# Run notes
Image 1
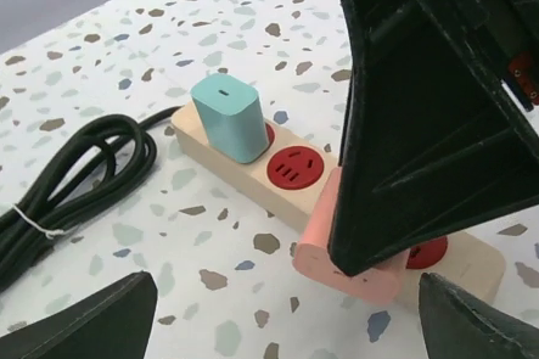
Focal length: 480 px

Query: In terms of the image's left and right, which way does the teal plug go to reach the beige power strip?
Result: Right.
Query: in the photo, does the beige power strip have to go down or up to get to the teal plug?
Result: Up.
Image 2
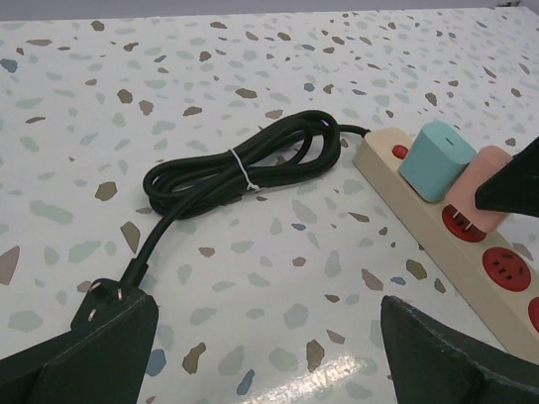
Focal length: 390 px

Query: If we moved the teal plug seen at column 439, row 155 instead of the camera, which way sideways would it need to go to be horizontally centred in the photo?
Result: Left.
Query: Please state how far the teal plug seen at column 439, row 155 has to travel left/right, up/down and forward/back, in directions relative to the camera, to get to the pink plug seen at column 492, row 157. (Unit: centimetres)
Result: 2.7 centimeters to the right, 0.6 centimeters down, 2.0 centimeters back.
